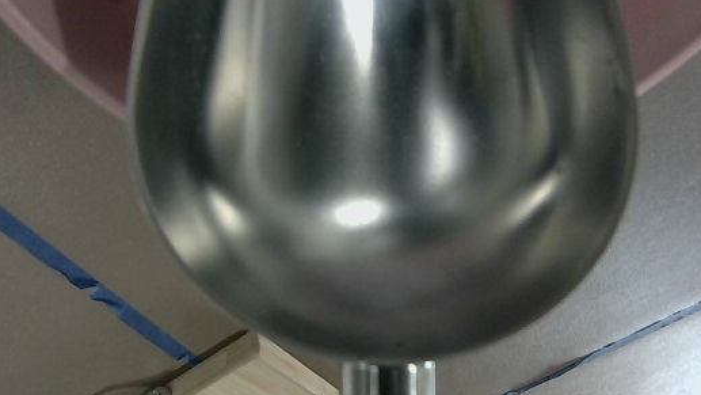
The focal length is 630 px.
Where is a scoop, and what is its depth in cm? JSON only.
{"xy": [383, 111], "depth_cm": 10.8}
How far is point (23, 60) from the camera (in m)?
0.219
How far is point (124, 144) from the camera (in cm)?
24.9
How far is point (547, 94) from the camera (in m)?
0.115
